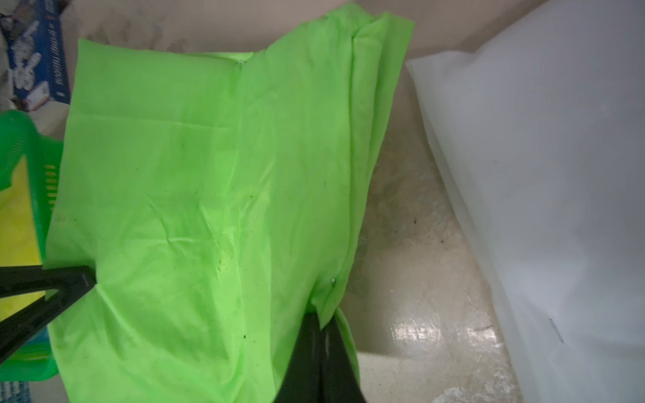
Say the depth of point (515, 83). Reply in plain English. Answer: Point (515, 83) lies at roughly 4.6 in from the camera.
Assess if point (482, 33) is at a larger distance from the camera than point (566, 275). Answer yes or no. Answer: Yes
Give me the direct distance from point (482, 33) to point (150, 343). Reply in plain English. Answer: The distance separating point (482, 33) and point (150, 343) is roughly 12.3 in.
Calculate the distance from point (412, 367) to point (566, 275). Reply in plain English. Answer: A string stretched from point (412, 367) to point (566, 275) would measure 4.6 in.
